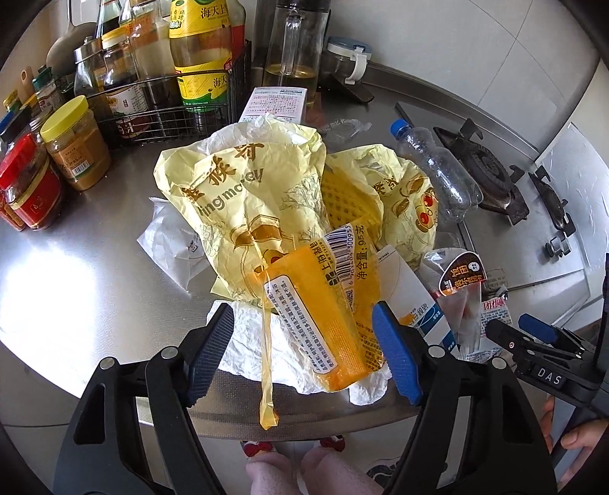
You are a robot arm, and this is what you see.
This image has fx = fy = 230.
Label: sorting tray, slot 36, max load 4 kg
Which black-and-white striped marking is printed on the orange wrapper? A barcode
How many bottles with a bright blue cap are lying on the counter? One
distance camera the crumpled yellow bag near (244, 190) Around 12.0 cm.
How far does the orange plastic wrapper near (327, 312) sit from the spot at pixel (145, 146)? Around 30.6 cm.
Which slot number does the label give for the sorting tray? Slot 36
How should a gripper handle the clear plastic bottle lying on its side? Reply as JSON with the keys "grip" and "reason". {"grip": "gentle, around the middle of the body", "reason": "thin plastic can crush and the bottle may roll"}
